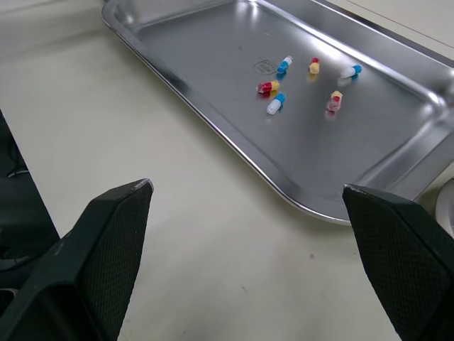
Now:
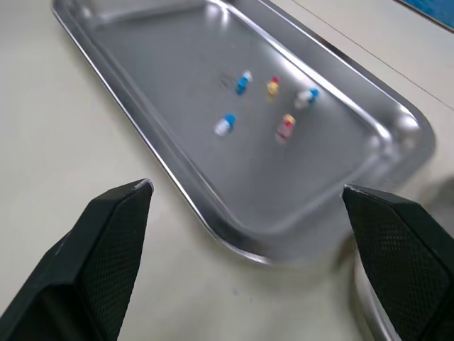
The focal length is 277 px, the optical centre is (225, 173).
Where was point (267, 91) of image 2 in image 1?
[309, 71]
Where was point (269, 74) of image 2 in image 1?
[308, 56]
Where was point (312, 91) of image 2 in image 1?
[354, 67]
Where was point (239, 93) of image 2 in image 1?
[282, 76]
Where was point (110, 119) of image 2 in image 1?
[165, 109]
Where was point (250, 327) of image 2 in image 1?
[332, 288]
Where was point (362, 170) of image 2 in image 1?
[419, 136]
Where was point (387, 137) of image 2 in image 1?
[441, 104]
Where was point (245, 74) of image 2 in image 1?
[285, 59]
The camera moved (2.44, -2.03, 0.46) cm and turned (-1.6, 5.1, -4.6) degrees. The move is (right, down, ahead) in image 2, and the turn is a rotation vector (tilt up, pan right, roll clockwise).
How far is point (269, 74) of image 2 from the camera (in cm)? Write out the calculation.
Same point in image 1: (308, 56)
Lens distortion: small
With the camera's turn undone = (308, 56) rotated by (1.6, -5.1, 4.6) degrees = (292, 56)
Parallax in x = 292 - 269 = 23 px
Pixels from centre = 292 - 225 = 67 px
Depth = (focal length * move right - pixels from centre * move ahead) / parallax = (277 * 2.44 - 67 * 0.46) / 23 = (675.88 - 30.82) / 23 = 645.06 / 23 = 28.0 cm
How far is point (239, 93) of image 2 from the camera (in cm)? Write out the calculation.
Same point in image 1: (282, 76)
Lens distortion: small
With the camera's turn undone = (282, 76) rotated by (1.6, -5.1, 4.6) degrees = (265, 73)
Parallax in x = 265 - 239 = 26 px
Pixels from centre = 265 - 225 = 40 px
Depth = (focal length * move right - pixels from centre * move ahead) / parallax = (277 * 2.44 - 40 * 0.46) / 26 = (675.88 - 18.4) / 26 = 657.48 / 26 = 25.3 cm
